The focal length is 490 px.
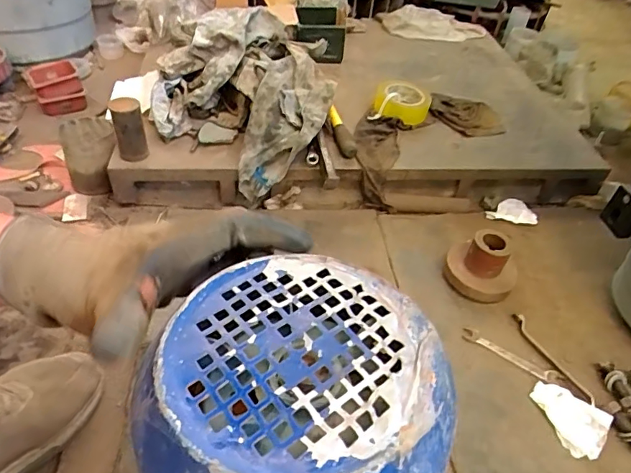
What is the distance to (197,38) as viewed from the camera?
3.250ft

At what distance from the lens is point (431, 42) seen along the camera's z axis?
1353 millimetres

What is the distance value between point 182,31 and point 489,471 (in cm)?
98.8

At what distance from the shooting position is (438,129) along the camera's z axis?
1.042 metres

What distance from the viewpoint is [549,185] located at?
3.331ft

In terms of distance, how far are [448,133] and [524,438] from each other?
0.625 metres

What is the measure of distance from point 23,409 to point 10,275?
31.1 centimetres

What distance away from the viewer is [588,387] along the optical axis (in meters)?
0.715

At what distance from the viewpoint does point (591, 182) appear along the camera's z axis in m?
1.009

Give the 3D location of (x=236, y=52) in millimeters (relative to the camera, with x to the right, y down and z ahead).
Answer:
(-154, -360, 951)

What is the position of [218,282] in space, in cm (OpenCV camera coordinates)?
(-5.4, 2.6, 27.0)

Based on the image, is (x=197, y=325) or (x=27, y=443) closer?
(x=197, y=325)

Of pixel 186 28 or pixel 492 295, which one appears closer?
pixel 492 295

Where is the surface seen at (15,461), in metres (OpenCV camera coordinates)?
(-0.334, 0.250, 0.539)

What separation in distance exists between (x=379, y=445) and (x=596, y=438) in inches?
23.11

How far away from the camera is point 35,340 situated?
71.5 centimetres

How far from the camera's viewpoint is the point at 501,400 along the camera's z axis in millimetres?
683

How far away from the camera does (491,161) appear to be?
3.199 feet

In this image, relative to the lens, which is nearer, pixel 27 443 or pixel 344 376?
pixel 344 376

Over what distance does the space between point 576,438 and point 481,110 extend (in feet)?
2.381

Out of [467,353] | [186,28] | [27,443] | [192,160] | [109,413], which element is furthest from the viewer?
[186,28]

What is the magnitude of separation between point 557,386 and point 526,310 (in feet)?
0.472

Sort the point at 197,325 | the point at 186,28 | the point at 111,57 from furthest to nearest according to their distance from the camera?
the point at 111,57 → the point at 186,28 → the point at 197,325
